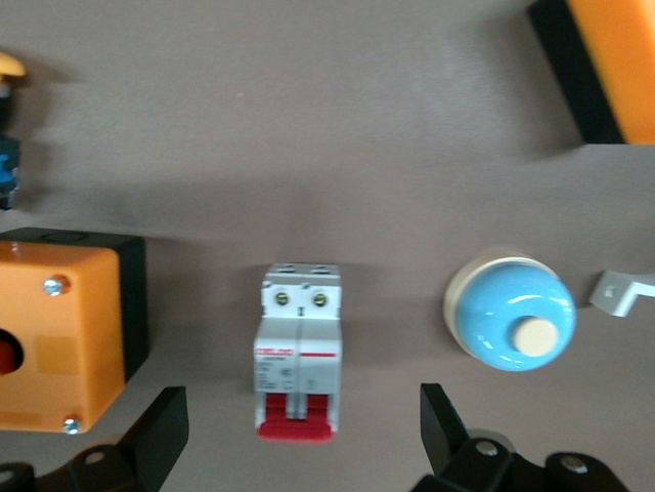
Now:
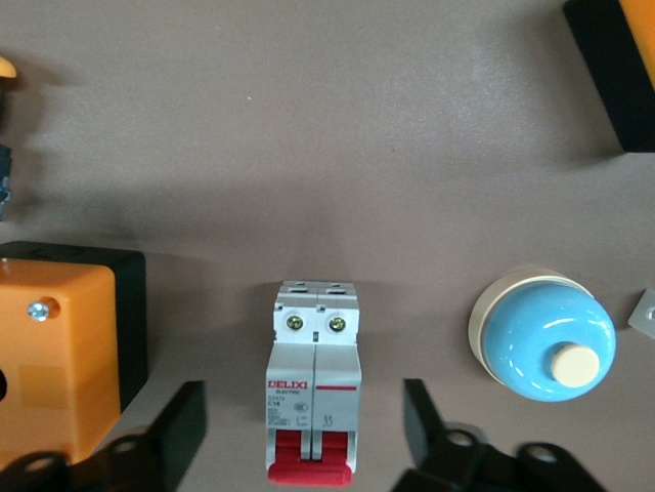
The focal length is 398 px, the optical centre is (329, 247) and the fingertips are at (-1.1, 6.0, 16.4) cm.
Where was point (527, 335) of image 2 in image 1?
[494, 310]
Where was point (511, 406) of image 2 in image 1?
[482, 377]
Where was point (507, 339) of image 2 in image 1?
[476, 315]
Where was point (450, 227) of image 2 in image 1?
[426, 212]
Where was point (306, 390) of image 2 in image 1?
[291, 357]
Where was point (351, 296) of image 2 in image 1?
[334, 275]
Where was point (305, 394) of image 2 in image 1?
[291, 360]
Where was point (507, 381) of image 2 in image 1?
[477, 354]
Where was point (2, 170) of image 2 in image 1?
[12, 161]
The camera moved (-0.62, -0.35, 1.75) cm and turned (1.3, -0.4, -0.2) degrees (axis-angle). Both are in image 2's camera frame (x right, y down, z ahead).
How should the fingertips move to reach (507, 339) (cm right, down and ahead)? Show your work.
Same point in image 1: (476, 315)
Lens distortion: small
Corrected for the turn = (476, 315) rotated by (-1.3, 0.4, 0.2) degrees = (480, 325)
Disparity in x = 480 − 507 = -27 px
Pixels from centre = 480 − 329 = 151 px
Depth = (focal length × move right − pixels from centre × move ahead) ÷ disparity = (398 × (-0.62) − 151 × 1.75) ÷ (-27) = (-246.76 − 264.25) ÷ (-27) = -511.01 ÷ (-27) = 18.9 cm
Right of the camera = (x − centre x) × depth ÷ focal length = (507 − 329) × 18.9 ÷ 398 = 8.5 cm
Down from the camera = (y − centre y) × depth ÷ focal length = (339 − 247) × 18.9 ÷ 398 = 4.4 cm
Offset = (right, down, depth) − fingertips = (8.5, 4.4, 18.9) − (-1.1, 6.0, 16.4) = (9.6, -1.6, 2.5) cm
Would closing now pinch that exact spot? no
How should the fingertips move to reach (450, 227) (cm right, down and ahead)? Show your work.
Same point in image 1: (426, 212)
Lens distortion: small
Corrected for the turn = (426, 212) rotated by (-1.3, 0.4, 0.2) degrees = (429, 221)
Disparity in x = 429 − 450 = -21 px
Pixels from centre = 429 − 329 = 100 px
Depth = (focal length × move right − pixels from centre × move ahead) ÷ disparity = (398 × (-0.62) − 100 × 1.75) ÷ (-21) = (-246.76 − 175) ÷ (-21) = -421.76 ÷ (-21) = 20.1 cm
Right of the camera = (x − centre x) × depth ÷ focal length = (450 − 329) × 20.1 ÷ 398 = 6.1 cm
Down from the camera = (y − centre y) × depth ÷ focal length = (227 − 247) × 20.1 ÷ 398 = -1.0 cm
Offset = (right, down, depth) − fingertips = (6.1, -1.0, 20.1) − (-1.1, 6.0, 16.4) = (7.2, -7.0, 3.7) cm
Would closing now pinch that exact spot? no
